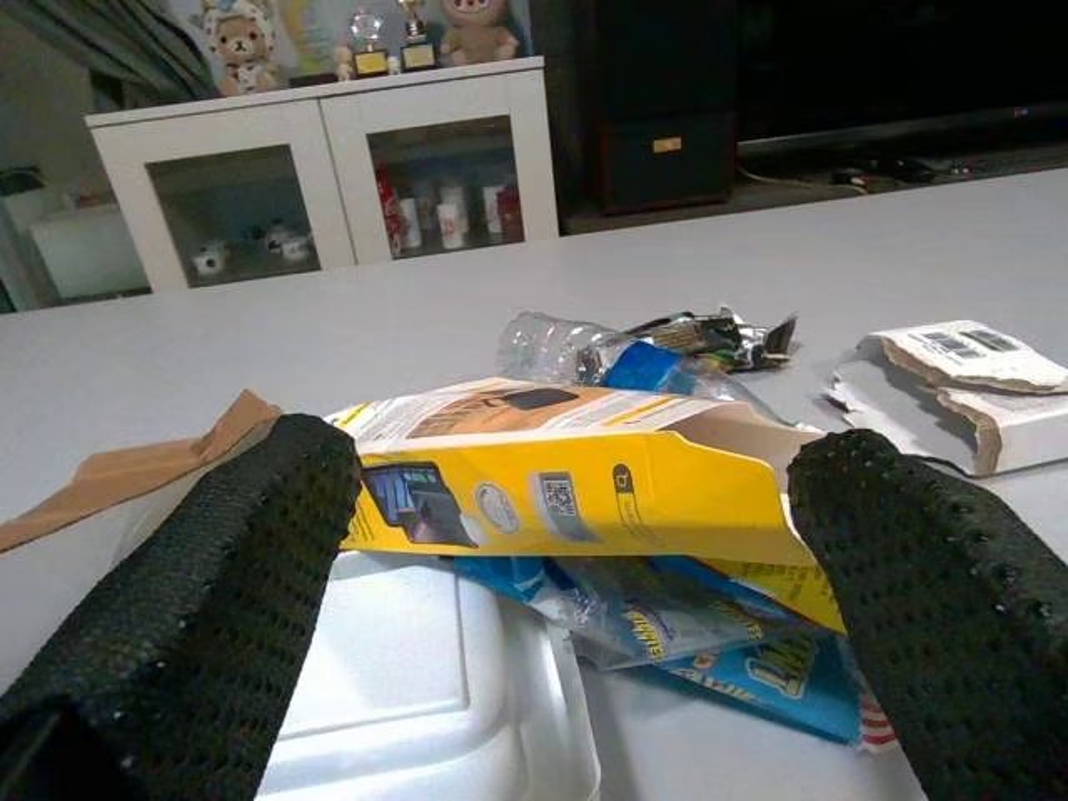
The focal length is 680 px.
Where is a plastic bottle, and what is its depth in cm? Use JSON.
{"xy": [543, 349], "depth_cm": 31.4}
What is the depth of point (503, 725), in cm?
16.0
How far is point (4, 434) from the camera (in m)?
0.414
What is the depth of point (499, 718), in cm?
16.0
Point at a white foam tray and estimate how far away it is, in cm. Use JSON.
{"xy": [439, 693], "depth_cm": 16.4}
